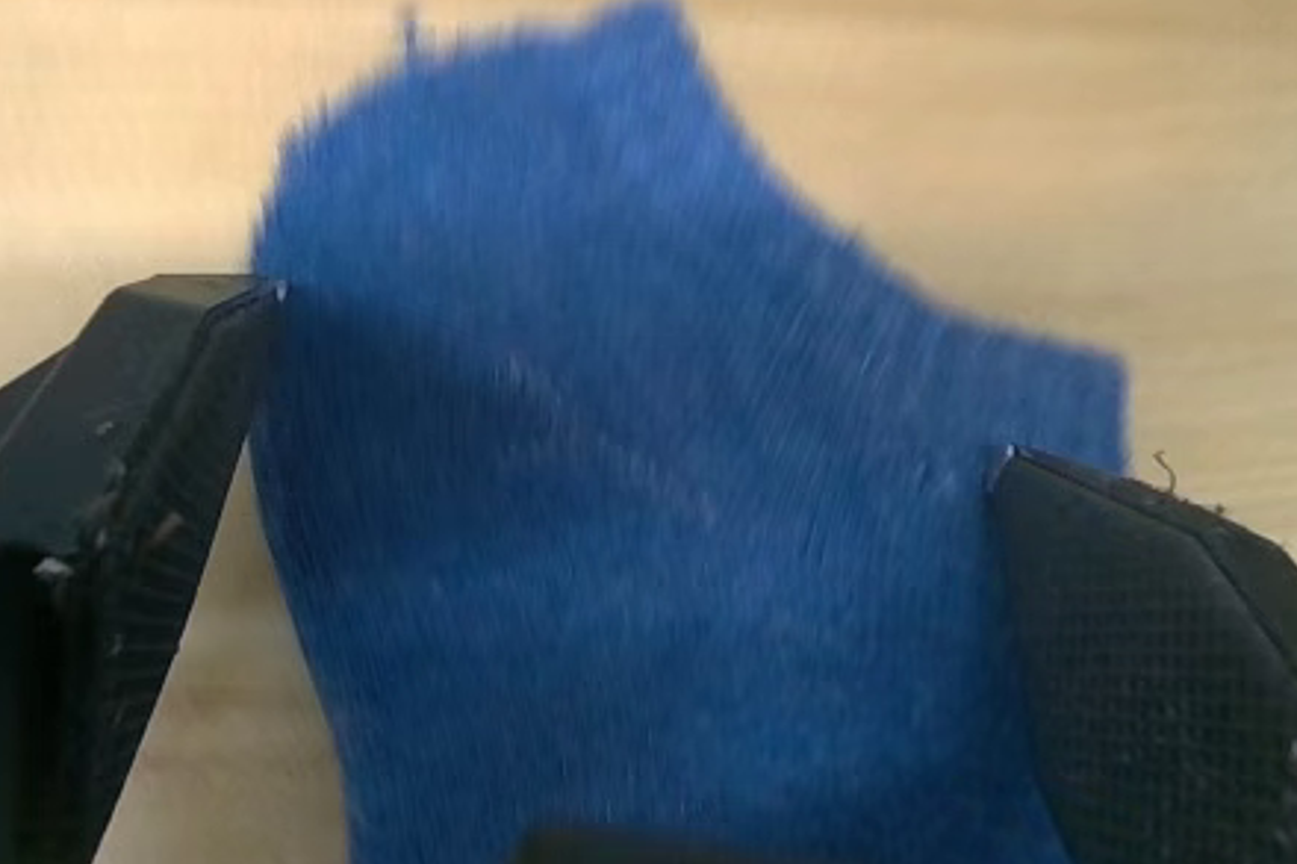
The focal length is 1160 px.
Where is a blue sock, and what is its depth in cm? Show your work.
Location: (623, 455)
Edge pixels: (280, 573), (1120, 415)
Span in the image = √((1120 − 280)² + (573 − 415)²) = 855 px
Real span ≈ 8.3 cm
Depth = focal length × real span ÷ span in the image = 1160 × 8.3 ÷ 855 = 11.3 cm
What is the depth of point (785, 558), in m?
0.104
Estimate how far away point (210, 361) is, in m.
0.077
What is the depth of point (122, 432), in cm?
6.8
